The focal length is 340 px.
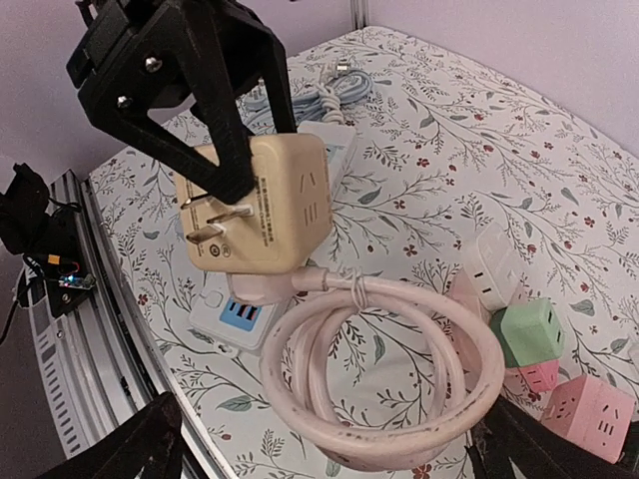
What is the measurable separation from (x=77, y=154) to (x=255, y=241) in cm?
59.7

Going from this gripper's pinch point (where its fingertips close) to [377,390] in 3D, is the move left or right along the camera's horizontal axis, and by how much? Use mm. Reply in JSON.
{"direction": "right", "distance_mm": 48}

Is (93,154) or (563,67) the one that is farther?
(93,154)

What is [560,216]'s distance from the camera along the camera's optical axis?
1.140 ft

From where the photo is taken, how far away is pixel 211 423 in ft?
0.866

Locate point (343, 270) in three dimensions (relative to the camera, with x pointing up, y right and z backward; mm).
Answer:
(-33, 23, -341)

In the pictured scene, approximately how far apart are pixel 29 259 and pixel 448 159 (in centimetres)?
59.2

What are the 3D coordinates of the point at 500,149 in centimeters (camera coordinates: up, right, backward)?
(12.4, 25.1, -42.0)

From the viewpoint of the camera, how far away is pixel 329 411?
0.115 metres

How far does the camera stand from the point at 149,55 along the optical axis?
102 mm

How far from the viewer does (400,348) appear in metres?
0.289

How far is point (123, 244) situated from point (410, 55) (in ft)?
1.992

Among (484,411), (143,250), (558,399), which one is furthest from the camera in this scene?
(143,250)

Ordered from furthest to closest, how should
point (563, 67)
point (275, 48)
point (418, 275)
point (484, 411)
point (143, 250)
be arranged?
point (563, 67)
point (143, 250)
point (418, 275)
point (275, 48)
point (484, 411)

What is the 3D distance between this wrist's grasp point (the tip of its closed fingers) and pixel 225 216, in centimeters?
8.4

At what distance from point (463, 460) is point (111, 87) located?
0.337 meters

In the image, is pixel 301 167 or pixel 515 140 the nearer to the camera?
pixel 301 167

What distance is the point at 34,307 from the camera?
349 mm

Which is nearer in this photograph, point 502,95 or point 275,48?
point 275,48

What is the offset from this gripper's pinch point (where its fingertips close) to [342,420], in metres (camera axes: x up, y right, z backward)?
(-0.101, 0.017, -0.165)

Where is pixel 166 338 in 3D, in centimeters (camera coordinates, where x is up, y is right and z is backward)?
(-10.4, -15.9, -31.5)

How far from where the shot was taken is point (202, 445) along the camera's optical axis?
0.255m

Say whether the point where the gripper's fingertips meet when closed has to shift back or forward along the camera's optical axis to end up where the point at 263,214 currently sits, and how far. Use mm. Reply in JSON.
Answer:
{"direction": "forward", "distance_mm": 37}

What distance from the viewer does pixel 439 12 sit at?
559 mm

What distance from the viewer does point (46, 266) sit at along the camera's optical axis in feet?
1.165

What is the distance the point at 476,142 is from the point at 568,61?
0.845ft

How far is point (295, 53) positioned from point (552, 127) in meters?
0.558
